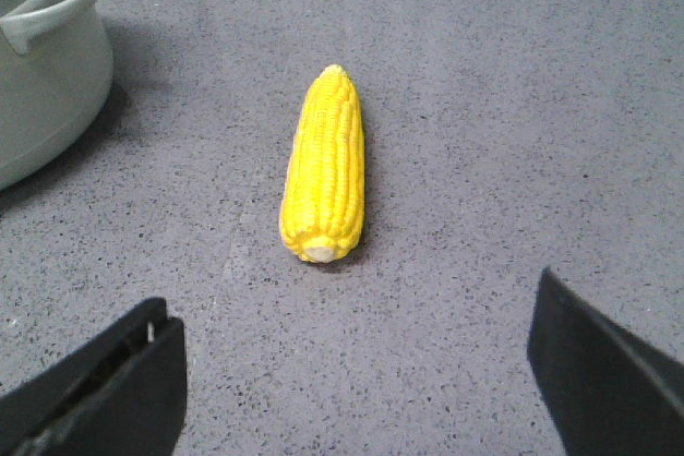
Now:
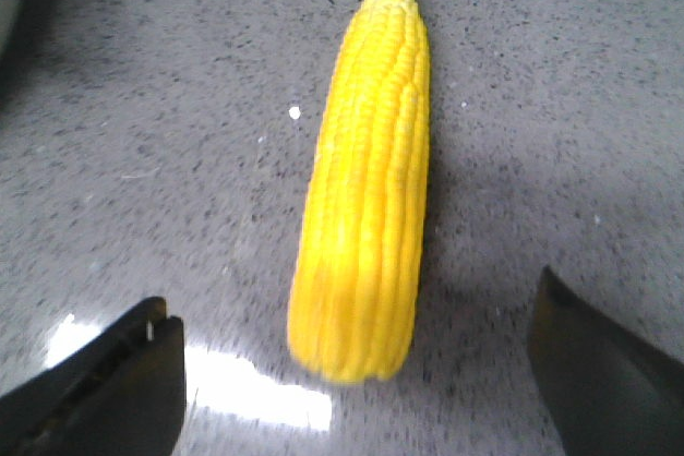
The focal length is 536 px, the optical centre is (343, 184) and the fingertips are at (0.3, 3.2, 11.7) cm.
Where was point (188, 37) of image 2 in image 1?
[209, 119]
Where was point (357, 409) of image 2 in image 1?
[332, 297]
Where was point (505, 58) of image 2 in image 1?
[409, 113]
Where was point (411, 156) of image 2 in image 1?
[351, 130]
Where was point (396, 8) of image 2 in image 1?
[336, 75]
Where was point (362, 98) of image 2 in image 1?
[319, 107]
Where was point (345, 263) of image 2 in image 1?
[314, 173]
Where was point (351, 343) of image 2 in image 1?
[322, 211]
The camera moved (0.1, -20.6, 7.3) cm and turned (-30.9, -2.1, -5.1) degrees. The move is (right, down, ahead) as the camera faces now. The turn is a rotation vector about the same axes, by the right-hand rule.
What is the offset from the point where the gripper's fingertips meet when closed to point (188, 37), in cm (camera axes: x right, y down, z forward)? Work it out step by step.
Same point in image 1: (209, 119)
Lens distortion: small
With the camera's turn undone = (209, 119) rotated by (30.9, 2.1, 5.1) degrees = (221, -245)
Shift in y = -245 - 37 = -282 px
Pixels from centre = -245 - 184 = -429 px
Depth = (focal length * move down - pixels from centre * move ahead) / shift = (536 * (-20.6) - (-429) * 7.3) / (-282) = (-11041.6 - (-3131.7)) / (-282) = -7909.9 / (-282) = 28.0 cm
Right of the camera = (x - centre x) * depth / focal length = (188 - 343) * 28.0 / 536 = -8.1 cm
Down from the camera = (y - centre y) * depth / focal length = (37 - 184) * 28.0 / 536 = -7.7 cm
From the fingertips = (right, down, depth) - fingertips = (-8.1, -7.7, 28.0) - (0.3, 3.2, 11.7) = (-8.4, -10.9, 16.3) cm
Would the fingertips close on that exact spot? no
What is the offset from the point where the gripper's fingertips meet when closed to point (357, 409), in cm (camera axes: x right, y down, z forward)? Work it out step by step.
Same point in image 1: (332, 297)
Lens distortion: small
With the camera's turn undone = (332, 297) rotated by (30.9, 2.1, 5.1) degrees = (355, -1)
Shift in y = -1 - 409 = -410 px
Pixels from centre = -1 - 184 = -185 px
Depth = (focal length * move down - pixels from centre * move ahead) / shift = (536 * (-20.6) - (-185) * 7.3) / (-410) = (-11041.6 - (-1350.5)) / (-410) = -9691.1 / (-410) = 23.6 cm
Right of the camera = (x - centre x) * depth / focal length = (357 - 343) * 23.6 / 536 = 0.6 cm
Down from the camera = (y - centre y) * depth / focal length = (409 - 184) * 23.6 / 536 = 9.9 cm
From the fingertips = (right, down, depth) - fingertips = (0.6, 9.9, 23.6) - (0.3, 3.2, 11.7) = (0.3, 6.7, 11.9) cm
Would the fingertips close on that exact spot? no
